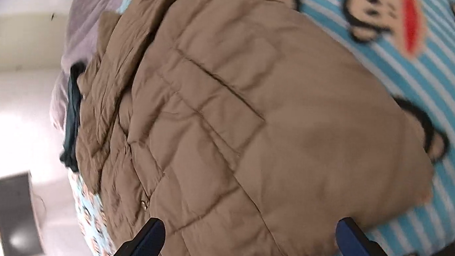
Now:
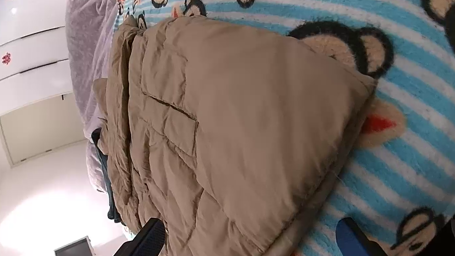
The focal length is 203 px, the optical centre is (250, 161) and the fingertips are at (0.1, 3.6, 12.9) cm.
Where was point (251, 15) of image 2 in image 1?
[359, 54]
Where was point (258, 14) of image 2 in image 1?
[366, 58]
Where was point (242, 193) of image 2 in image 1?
[305, 213]
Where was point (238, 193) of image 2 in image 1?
[300, 212]
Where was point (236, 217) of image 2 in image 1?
[283, 231]
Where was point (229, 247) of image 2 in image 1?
[253, 252]
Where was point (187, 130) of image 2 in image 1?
[245, 124]
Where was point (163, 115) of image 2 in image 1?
[211, 91]
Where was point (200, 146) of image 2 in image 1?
[262, 151]
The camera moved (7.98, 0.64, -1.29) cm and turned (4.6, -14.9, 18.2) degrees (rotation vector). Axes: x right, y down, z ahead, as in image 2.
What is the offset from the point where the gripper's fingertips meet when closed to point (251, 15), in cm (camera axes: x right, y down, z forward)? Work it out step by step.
Same point in image 1: (359, 54)
Lens distortion: too large to triangulate
Depth by eye ≈ 11.6 cm
Right of the camera ≈ 0.1 cm
Down from the camera ≈ -10.3 cm
From the fingertips = (right, down, depth) − fingertips = (0.1, -10.3, 11.6) − (0.1, 3.6, 12.9) = (0.0, -13.9, -1.3) cm
Is that point where the fingertips would close? no
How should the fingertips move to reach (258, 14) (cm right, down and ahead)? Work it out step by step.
Same point in image 1: (366, 58)
Lens distortion: too large to triangulate
Depth by eye ≈ 11.2 cm
Right of the camera ≈ 0.5 cm
Down from the camera ≈ -10.1 cm
From the fingertips = (right, down, depth) − fingertips = (0.5, -10.1, 11.2) − (0.1, 3.6, 12.9) = (0.4, -13.7, -1.7) cm
Is that point where the fingertips would close? no
